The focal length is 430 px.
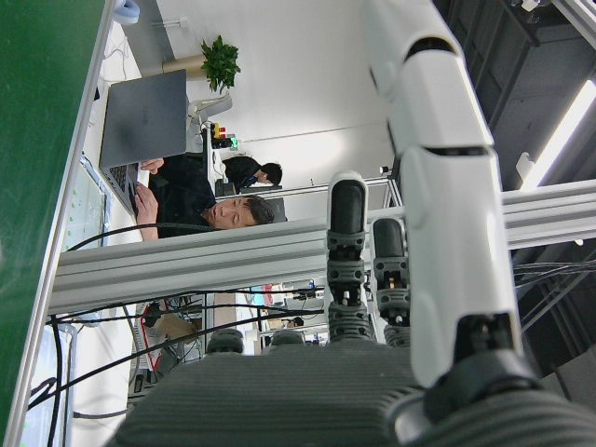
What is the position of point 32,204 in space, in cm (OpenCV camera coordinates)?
(-18.5, -1.5, 29.8)

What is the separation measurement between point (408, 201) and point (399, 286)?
0.121m

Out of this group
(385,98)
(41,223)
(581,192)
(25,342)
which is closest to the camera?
(385,98)

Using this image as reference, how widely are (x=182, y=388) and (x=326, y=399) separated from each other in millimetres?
28

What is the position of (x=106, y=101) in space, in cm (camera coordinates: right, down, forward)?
(-53.1, -34.7, 119.1)

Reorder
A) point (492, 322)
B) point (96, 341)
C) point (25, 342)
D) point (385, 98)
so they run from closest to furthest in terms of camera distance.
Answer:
point (492, 322)
point (385, 98)
point (25, 342)
point (96, 341)

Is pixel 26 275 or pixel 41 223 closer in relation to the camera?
pixel 26 275

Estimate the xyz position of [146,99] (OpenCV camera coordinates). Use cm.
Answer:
(-42.4, -35.5, 120.0)

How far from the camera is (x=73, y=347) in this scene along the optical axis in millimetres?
791

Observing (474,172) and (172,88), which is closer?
(474,172)

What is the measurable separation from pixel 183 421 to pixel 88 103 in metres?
0.418

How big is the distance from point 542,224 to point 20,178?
49.4 cm

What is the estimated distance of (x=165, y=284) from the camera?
465 millimetres

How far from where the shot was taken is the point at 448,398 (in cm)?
6.7

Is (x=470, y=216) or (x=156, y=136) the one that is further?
(x=156, y=136)

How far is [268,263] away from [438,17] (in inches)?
15.71

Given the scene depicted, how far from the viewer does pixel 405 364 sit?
8.9cm

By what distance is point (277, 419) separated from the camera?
7.5 cm

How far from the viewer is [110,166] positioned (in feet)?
3.481

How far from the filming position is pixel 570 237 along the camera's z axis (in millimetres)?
478

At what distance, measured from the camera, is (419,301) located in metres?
0.073

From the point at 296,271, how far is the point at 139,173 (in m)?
1.061

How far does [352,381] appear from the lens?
8.4 centimetres
